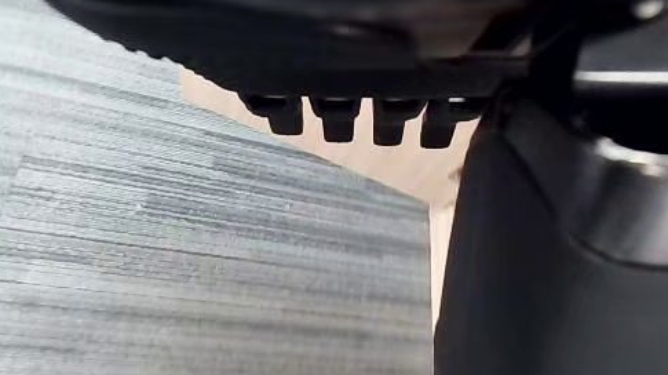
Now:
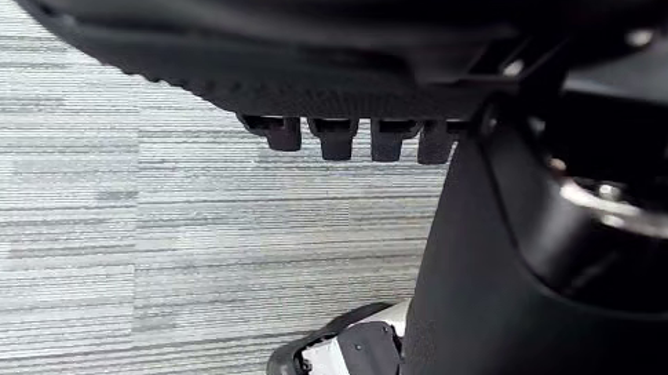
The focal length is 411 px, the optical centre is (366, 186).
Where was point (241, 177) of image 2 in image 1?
[122, 218]
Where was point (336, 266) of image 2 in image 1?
[201, 329]
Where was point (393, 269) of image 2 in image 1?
[264, 341]
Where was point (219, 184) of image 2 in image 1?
[95, 221]
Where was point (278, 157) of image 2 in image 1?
[169, 206]
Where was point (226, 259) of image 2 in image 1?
[76, 303]
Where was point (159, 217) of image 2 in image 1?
[13, 245]
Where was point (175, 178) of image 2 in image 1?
[47, 208]
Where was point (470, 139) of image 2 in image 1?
on the gripper
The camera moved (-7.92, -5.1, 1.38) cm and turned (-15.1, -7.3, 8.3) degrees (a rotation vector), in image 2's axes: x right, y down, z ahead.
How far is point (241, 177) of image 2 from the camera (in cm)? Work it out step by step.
Match in image 1: (122, 218)
Lens distortion: small
With the camera's turn undone = (122, 218) rotated by (15.1, 7.3, -8.3) degrees = (186, 140)
Shift in x = 186 − 241 = -55 px
Pixels from centre = 186 − 366 = -180 px
Depth = (focal length × move right − pixels from centre × move ahead) / shift = (411 × (-7.92) − (-180) × 1.38) / (-55) = (-3255.12 − (-248.4)) / (-55) = -3006.72 / (-55) = 54.7 cm
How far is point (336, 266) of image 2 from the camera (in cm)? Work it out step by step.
Match in image 1: (201, 329)
Lens distortion: small
With the camera's turn undone = (201, 329) rotated by (15.1, 7.3, -8.3) degrees = (279, 229)
Shift in x = 279 − 336 = -57 px
Pixels from centre = 279 − 366 = -87 px
Depth = (focal length × move right − pixels from centre × move ahead) / shift = (411 × (-7.92) − (-87) × 1.38) / (-57) = (-3255.12 − (-120.06)) / (-57) = -3135.06 / (-57) = 55.0 cm
